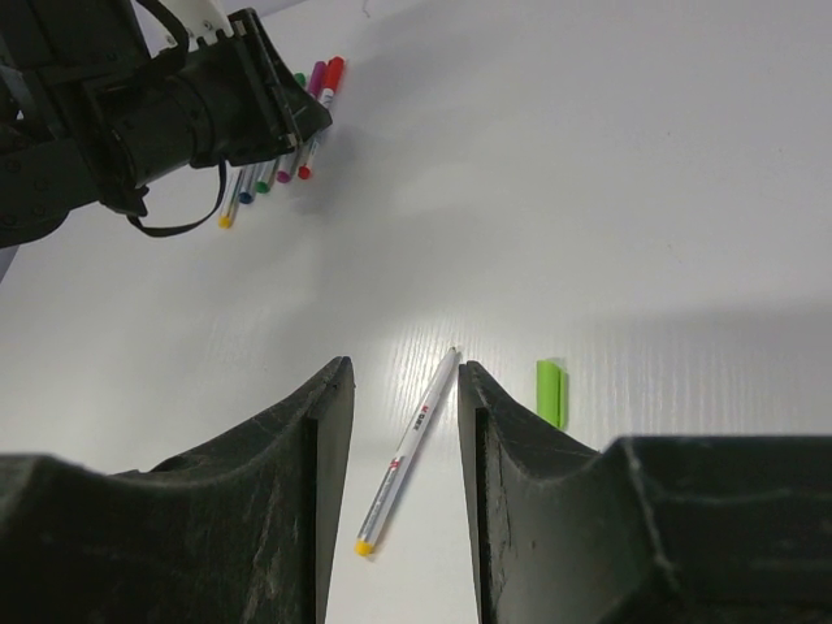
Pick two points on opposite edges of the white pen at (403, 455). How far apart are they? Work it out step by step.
Real size ~ 13.0 cm
Edge pixels: (359, 554), (453, 347)
Size in the image = sqrt((453 - 359)**2 + (554 - 347)**2) = 227 px
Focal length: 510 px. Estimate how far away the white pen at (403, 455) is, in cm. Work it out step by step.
Depth = focal length * real size / size in the image = 510 * 13.0 / 227 = 29.2 cm
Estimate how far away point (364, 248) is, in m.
0.388
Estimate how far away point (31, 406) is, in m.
0.495
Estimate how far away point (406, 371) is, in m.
0.328
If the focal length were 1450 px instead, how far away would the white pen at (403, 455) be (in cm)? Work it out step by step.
Depth = focal length * real size / size in the image = 1450 * 13.0 / 227 = 83.0 cm
